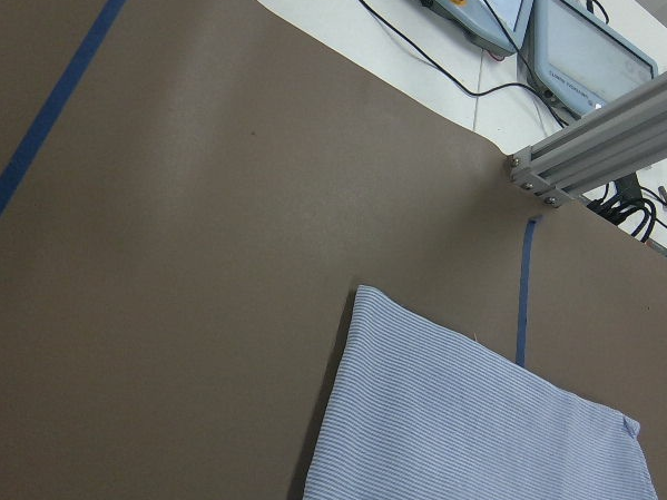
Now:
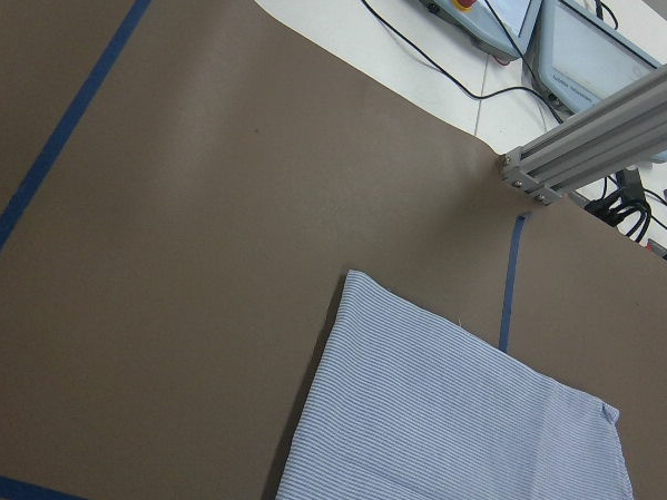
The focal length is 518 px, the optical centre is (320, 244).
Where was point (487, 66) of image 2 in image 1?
[482, 61]
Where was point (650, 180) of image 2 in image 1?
[646, 178]
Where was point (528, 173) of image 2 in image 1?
[539, 174]
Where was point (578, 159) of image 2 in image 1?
[595, 159]
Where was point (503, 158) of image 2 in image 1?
[512, 159]
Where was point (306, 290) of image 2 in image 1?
[314, 309]
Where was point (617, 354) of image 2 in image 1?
[633, 362]
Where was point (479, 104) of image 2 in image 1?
[476, 101]
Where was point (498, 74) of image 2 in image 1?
[493, 69]
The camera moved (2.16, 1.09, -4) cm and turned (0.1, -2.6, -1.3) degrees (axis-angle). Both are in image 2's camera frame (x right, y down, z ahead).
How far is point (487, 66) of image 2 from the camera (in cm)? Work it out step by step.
Match in image 1: (482, 61)
Lens distortion: small
With the camera's turn undone = (482, 61) rotated by (-0.1, 2.6, 1.3) degrees = (512, 63)
Parallax in x = 512 − 487 = 25 px
Pixels from centre = 512 − 320 = 192 px
Depth = (focal length × move right − pixels from centre × move ahead) ÷ parallax = (518 × 2.16 − 192 × (-4)) ÷ 25 = (1118.88 − (-768)) ÷ 25 = 1886.88 ÷ 25 = 75.5 cm
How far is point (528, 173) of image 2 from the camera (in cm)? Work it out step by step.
Match in image 1: (539, 174)
Lens distortion: small
With the camera's turn undone = (539, 174) rotated by (-0.1, 2.6, 1.3) degrees = (569, 179)
Parallax in x = 569 − 528 = 41 px
Pixels from centre = 569 − 320 = 249 px
Depth = (focal length × move right − pixels from centre × move ahead) ÷ parallax = (518 × 2.16 − 249 × (-4)) ÷ 41 = (1118.88 − (-996)) ÷ 41 = 2114.88 ÷ 41 = 51.6 cm
